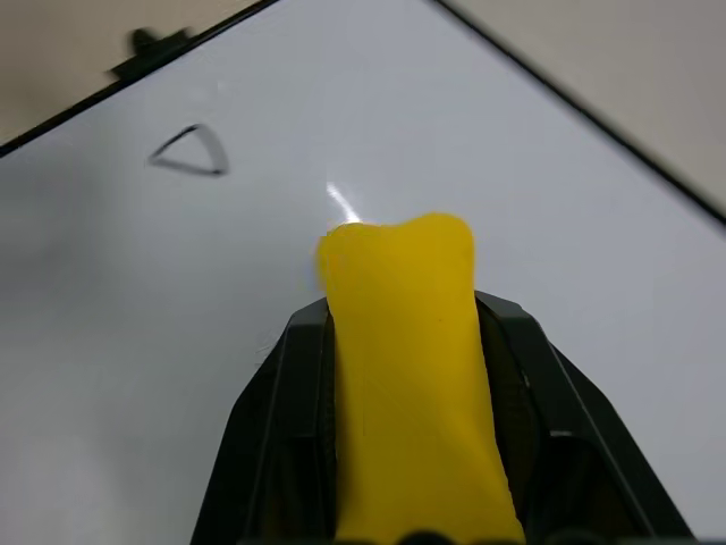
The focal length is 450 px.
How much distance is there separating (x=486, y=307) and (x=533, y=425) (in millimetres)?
29

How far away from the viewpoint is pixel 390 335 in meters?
0.081

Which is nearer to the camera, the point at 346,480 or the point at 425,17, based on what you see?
the point at 346,480

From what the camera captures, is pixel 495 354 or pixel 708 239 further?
pixel 708 239

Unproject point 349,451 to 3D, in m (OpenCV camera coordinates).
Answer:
(-0.001, 0.030, 0.075)

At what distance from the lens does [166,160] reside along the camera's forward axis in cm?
13.7

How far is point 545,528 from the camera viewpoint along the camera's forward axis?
0.214 ft

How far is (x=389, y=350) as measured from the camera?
0.262 feet

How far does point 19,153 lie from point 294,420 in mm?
139

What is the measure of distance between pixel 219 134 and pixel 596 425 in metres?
0.126

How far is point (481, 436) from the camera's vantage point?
0.242 ft

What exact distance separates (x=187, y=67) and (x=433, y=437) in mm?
140

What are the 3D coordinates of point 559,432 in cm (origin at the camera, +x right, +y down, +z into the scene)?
(2.8, 2.2, 6.1)

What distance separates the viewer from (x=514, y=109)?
0.438 feet

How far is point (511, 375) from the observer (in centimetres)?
7.1

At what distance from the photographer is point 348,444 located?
7.6cm

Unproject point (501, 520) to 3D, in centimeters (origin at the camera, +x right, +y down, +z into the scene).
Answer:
(2.2, 3.8, 6.7)

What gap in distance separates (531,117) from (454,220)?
0.060 meters

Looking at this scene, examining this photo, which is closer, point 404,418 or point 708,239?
point 404,418

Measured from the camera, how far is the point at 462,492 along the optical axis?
0.226 feet
